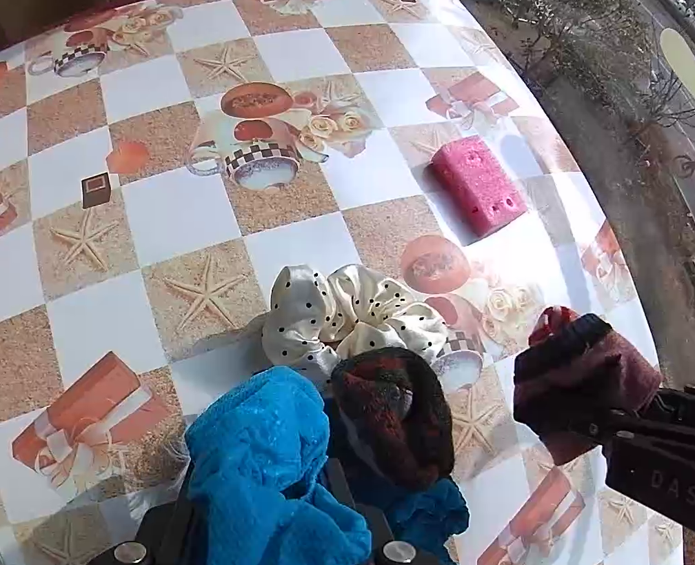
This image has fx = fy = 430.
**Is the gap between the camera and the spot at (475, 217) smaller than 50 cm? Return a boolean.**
true

